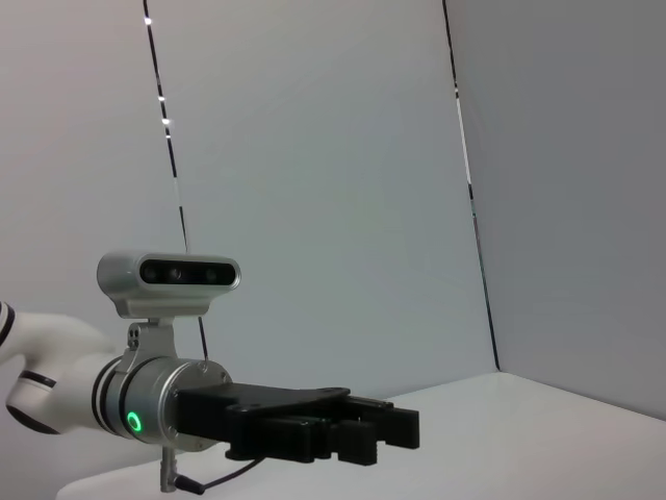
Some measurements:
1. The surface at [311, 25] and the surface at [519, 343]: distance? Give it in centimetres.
I'd say 51 centimetres.
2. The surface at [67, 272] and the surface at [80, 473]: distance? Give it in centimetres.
I'd say 24 centimetres.
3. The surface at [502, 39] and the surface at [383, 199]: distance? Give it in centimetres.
I'd say 25 centimetres.
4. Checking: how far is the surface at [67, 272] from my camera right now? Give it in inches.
30 inches or so.
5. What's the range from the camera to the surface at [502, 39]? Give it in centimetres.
I'd estimate 78 centimetres.
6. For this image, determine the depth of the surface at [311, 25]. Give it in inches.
33 inches or so.
